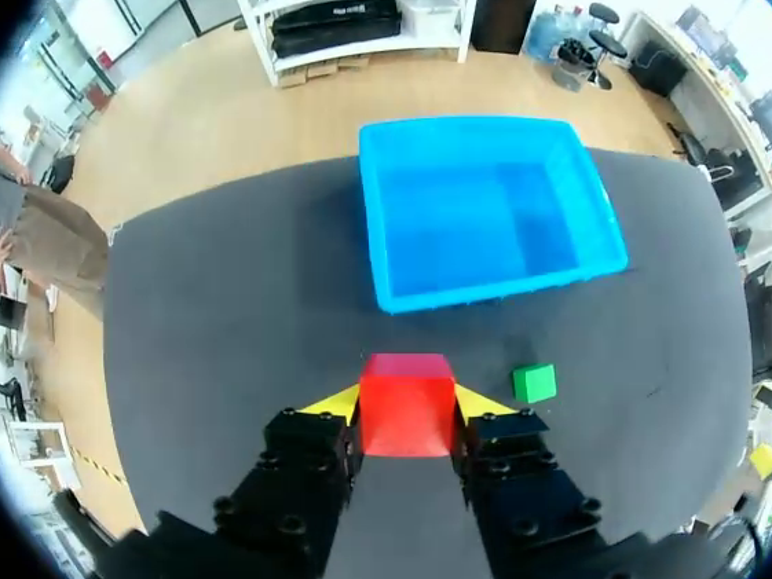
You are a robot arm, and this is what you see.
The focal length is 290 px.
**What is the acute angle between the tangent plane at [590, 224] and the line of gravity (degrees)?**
1°

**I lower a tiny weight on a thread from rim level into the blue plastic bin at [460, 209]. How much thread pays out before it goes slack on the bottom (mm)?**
71 millimetres

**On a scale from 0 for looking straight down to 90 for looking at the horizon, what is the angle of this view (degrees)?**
13°

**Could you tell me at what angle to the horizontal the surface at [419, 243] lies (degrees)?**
3°

